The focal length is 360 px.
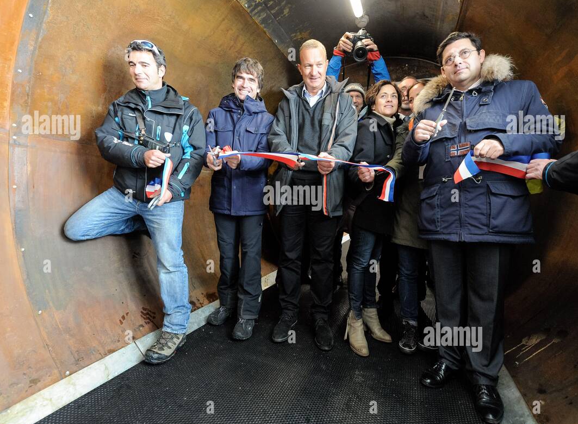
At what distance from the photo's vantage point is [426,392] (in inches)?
88.0

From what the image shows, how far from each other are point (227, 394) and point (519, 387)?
1794 millimetres

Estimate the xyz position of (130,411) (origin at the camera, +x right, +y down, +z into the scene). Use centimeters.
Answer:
(-90, 113, 201)

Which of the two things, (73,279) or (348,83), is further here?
(348,83)

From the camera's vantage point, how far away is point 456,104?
2.28 m

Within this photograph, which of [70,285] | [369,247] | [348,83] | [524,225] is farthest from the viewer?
[348,83]

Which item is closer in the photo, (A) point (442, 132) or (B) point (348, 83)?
(A) point (442, 132)

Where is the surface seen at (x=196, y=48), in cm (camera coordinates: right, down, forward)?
(-91, -161, 357)

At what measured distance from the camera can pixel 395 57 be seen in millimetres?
5419

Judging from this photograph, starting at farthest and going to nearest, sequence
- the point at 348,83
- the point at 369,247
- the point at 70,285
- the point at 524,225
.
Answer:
the point at 348,83
the point at 369,247
the point at 70,285
the point at 524,225

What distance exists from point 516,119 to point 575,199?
1041 mm

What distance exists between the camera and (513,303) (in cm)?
295

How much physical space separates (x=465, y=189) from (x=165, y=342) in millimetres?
2258

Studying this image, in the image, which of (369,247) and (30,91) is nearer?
(30,91)

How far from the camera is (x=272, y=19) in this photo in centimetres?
411

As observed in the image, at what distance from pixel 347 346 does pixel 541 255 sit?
1.76m

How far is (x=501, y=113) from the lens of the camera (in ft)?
6.98

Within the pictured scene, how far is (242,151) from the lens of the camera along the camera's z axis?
2.90 meters

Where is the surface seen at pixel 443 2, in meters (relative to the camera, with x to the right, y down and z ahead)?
(1.67, -2.26, 3.91)

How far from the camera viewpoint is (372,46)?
157 inches

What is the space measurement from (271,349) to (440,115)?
2.06 m

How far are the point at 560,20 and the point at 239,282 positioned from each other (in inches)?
125

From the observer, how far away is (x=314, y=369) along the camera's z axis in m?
2.50
